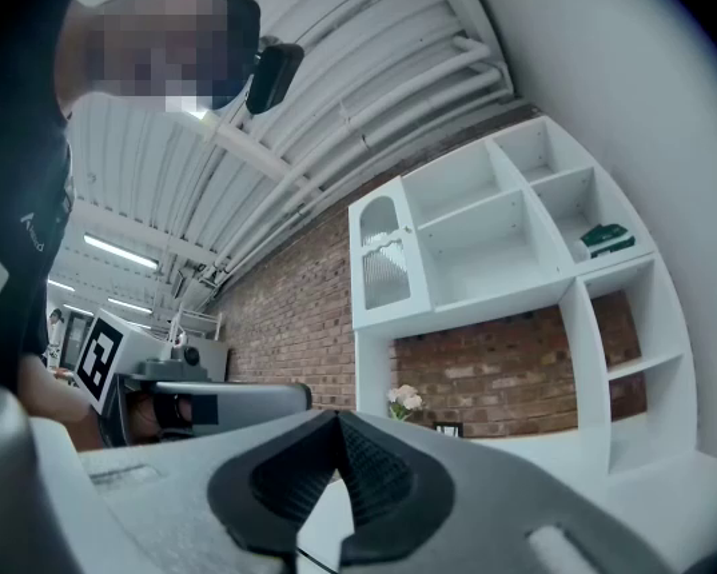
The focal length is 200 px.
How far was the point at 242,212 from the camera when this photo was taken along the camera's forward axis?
7.415ft

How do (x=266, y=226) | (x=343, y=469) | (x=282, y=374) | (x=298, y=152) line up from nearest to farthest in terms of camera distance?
(x=343, y=469)
(x=282, y=374)
(x=298, y=152)
(x=266, y=226)

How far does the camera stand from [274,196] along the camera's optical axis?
164.5 cm

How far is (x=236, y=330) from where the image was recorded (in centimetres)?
228.3

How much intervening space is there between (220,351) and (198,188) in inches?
79.36

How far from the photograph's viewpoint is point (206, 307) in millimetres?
3746

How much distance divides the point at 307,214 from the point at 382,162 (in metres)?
0.858

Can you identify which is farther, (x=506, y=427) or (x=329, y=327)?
(x=329, y=327)

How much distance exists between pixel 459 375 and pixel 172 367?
92.3cm

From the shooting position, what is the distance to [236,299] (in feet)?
8.619

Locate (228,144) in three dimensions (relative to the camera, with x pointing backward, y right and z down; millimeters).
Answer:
(-1318, -1045, -1228)

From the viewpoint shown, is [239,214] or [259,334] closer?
[259,334]

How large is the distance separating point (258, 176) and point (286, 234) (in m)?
0.703

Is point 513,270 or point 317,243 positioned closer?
point 513,270

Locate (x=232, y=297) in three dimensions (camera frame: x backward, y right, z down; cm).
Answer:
(-278.6, -195.4, 12.9)

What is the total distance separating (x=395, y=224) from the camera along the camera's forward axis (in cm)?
83.0

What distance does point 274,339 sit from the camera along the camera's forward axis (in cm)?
168.7

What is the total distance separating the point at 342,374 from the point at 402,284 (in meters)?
0.719

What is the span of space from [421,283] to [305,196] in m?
1.489

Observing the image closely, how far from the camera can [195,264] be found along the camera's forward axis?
121.30 inches

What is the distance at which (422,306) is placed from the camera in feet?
2.055

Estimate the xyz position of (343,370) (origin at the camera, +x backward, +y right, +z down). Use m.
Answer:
(-1.132, -0.083, 0.498)

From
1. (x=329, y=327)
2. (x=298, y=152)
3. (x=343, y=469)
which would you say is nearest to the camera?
(x=343, y=469)
